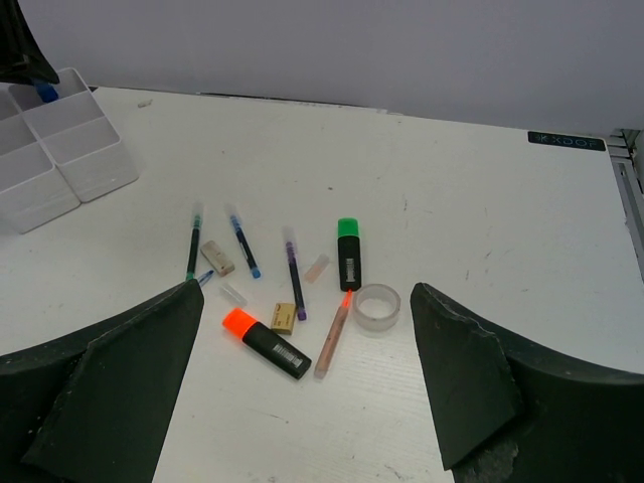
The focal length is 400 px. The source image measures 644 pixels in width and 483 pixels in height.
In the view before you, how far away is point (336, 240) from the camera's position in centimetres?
50.7

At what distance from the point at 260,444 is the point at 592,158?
599mm

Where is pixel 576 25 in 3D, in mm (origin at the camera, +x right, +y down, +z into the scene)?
(360, -315, 554)

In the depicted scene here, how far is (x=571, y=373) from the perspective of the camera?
6.6cm

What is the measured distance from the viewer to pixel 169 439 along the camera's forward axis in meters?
0.360

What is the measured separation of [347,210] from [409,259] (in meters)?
0.114

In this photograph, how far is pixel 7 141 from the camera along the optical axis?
564mm

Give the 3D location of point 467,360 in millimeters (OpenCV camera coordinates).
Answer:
(35, 27, 95)

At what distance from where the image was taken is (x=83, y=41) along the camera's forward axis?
2.716ft

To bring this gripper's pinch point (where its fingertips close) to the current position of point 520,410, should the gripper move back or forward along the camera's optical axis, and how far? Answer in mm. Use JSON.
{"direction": "back", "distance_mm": 79}

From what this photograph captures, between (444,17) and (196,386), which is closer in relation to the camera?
(196,386)

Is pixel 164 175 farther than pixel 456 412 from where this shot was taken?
Yes

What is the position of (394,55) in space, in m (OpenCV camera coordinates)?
(0.123, -0.324, 0.662)

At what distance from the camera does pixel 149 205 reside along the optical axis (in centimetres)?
58.0

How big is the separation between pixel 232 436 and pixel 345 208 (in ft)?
1.034

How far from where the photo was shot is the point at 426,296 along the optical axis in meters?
0.134

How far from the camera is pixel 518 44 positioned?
592mm

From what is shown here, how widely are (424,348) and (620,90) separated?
2.233 feet

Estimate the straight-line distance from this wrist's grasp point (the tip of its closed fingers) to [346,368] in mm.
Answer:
266

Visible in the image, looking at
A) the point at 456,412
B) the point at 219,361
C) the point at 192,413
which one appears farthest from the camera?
the point at 219,361

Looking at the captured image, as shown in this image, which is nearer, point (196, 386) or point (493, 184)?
point (196, 386)

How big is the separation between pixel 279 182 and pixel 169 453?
0.378 meters

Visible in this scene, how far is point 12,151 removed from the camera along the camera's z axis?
0.534 metres

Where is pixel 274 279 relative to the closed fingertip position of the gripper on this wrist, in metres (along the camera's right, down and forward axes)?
(-0.051, 0.021, 0.325)

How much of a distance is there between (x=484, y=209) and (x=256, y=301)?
0.322 metres

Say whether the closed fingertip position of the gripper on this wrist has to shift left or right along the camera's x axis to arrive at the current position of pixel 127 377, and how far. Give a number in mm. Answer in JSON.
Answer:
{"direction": "left", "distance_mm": 41}

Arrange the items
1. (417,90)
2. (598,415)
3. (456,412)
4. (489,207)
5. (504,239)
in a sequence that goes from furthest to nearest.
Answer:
(417,90) → (489,207) → (504,239) → (456,412) → (598,415)
